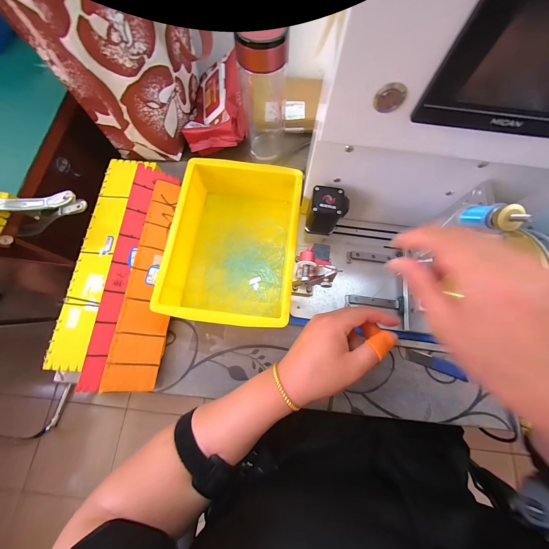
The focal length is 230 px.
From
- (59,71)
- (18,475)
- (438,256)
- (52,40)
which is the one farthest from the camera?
(18,475)

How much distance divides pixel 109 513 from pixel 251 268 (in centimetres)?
30.4

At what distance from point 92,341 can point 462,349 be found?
411 millimetres

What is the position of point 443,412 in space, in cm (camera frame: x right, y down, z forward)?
(24.4, 19.9, 33.3)

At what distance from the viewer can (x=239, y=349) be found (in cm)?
35.9

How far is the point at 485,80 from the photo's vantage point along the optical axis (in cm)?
24.3

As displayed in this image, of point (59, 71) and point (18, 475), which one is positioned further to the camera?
point (18, 475)

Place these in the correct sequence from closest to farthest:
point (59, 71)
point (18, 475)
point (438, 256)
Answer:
1. point (438, 256)
2. point (59, 71)
3. point (18, 475)

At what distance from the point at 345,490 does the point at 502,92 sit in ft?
1.385

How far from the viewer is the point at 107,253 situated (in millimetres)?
371

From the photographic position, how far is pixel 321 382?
0.225m

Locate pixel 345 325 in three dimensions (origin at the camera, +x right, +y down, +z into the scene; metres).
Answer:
(0.074, 0.053, 0.240)

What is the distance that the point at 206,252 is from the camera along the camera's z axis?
0.395 m

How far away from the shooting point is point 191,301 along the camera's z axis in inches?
14.44

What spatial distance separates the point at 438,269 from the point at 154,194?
0.409 meters

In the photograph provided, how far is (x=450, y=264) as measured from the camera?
0.152m

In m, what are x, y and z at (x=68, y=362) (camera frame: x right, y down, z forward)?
(-0.296, 0.126, 0.332)

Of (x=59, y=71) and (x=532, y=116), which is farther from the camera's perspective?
(x=59, y=71)

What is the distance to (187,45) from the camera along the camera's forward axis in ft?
1.242

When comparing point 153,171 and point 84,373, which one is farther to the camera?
point 153,171

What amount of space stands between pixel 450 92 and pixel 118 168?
1.592 ft

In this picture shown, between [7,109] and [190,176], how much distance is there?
27.36 inches

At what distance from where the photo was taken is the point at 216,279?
381mm
